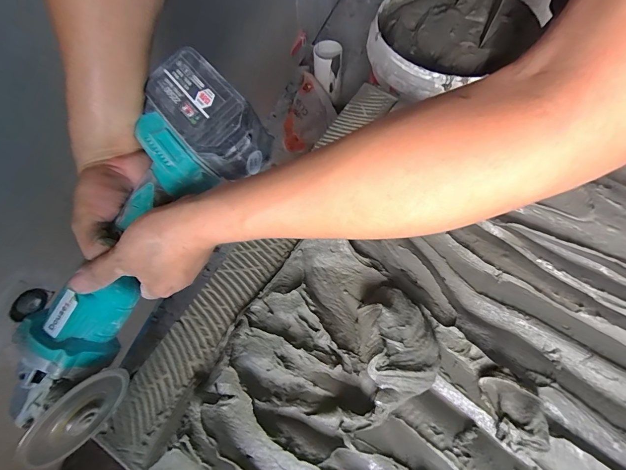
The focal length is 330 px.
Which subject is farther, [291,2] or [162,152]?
[291,2]

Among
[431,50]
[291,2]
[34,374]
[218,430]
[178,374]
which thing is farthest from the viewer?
[291,2]

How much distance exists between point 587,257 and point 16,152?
666mm

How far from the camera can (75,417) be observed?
28.0 cm

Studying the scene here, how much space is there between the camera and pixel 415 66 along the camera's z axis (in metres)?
0.592

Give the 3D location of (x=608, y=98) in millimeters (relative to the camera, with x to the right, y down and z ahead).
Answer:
(112, -52, 128)

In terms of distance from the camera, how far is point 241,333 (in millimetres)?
358

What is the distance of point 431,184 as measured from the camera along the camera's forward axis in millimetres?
167

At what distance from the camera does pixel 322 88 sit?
2.973 feet

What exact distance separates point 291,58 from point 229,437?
0.964 metres

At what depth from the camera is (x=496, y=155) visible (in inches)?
5.91

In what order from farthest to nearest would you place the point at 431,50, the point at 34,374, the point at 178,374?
the point at 431,50 > the point at 178,374 > the point at 34,374

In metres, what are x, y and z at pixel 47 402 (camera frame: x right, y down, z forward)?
(-0.229, 0.144, 0.279)

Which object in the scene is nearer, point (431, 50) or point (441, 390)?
point (441, 390)

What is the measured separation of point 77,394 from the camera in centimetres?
27.3

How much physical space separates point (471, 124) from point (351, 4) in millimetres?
1358

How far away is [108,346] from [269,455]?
18.5 cm

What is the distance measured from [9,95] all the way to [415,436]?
514 millimetres

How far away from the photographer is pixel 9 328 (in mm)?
403

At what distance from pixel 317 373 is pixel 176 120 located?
0.940 feet

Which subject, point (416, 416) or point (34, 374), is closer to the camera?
point (34, 374)

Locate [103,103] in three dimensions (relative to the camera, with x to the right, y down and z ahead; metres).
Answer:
(-0.188, -0.118, 0.291)

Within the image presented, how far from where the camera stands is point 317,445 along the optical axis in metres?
0.315
